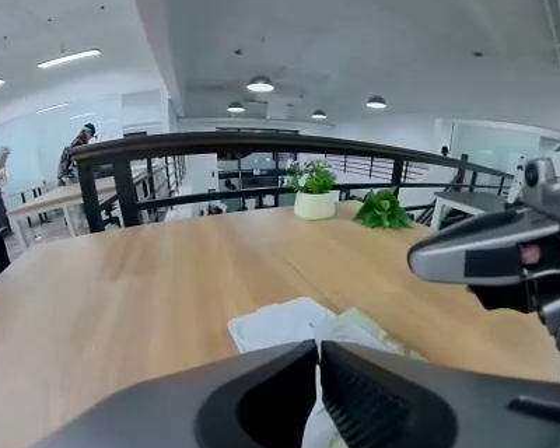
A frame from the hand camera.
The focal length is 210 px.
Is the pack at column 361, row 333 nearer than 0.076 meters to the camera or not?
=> no
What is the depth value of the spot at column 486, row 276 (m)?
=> 0.088
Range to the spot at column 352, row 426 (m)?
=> 0.064
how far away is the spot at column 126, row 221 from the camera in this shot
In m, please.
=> 0.752
